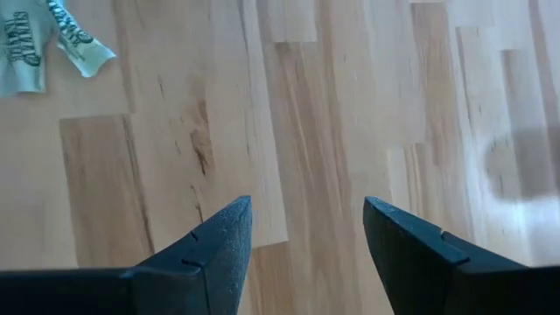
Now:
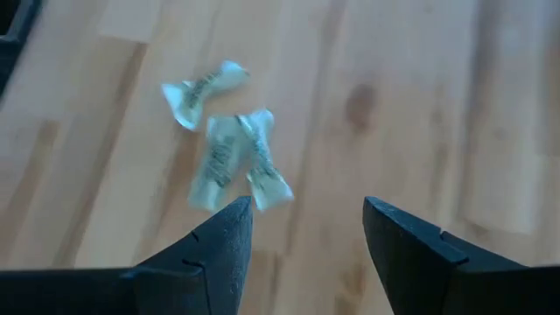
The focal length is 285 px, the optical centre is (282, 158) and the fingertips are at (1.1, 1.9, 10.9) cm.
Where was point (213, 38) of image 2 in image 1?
out of view
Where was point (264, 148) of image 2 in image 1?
[67, 15]
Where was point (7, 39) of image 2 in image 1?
out of view
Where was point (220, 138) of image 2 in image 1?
[10, 16]
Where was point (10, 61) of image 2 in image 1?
out of view
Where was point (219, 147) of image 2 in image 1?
[13, 26]
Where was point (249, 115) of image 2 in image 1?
out of view
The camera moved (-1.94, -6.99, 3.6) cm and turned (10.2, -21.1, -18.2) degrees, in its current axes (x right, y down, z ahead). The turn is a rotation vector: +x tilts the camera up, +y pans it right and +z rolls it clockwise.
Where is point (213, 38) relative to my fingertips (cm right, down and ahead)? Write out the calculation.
Same point in image 1: out of view, so can't triangulate
Depth by eye ≈ 20.3 cm
Right of the camera = (x - centre x) · depth / focal length = (213 - 282) · 20.3 / 285 = -4.9 cm
Down from the camera = (y - centre y) · depth / focal length = (38 - 158) · 20.3 / 285 = -8.5 cm
From the fingertips = (right, down, depth) - fingertips = (-4.9, -8.5, 20.3) - (1.1, 1.9, 10.9) = (-6.0, -10.4, 9.4) cm
Would the fingertips close on that exact spot? no
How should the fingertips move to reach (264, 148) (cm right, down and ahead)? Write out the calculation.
Same point in image 1: (67, 15)
Lens distortion: small
With the camera's turn undone = (67, 15) rotated by (-10.2, 21.1, 18.2) degrees = (243, 57)
Shift in y = 57 - 148 = -91 px
Pixels from centre = 57 - 158 = -101 px
Depth = (focal length · move down - pixels from centre · move ahead) / shift = (285 · (-6.99) - (-101) · 3.6) / (-91) = (-1992.15 - (-363.6)) / (-91) = -1628.55 / (-91) = 17.9 cm
Right of the camera = (x - centre x) · depth / focal length = (264 - 282) · 17.9 / 285 = -1.1 cm
Down from the camera = (y - centre y) · depth / focal length = (148 - 158) · 17.9 / 285 = -0.6 cm
From the fingertips = (right, down, depth) - fingertips = (-1.1, -0.6, 17.9) - (1.1, 1.9, 10.9) = (-2.2, -2.5, 7.0) cm
Would the fingertips close on that exact spot? no
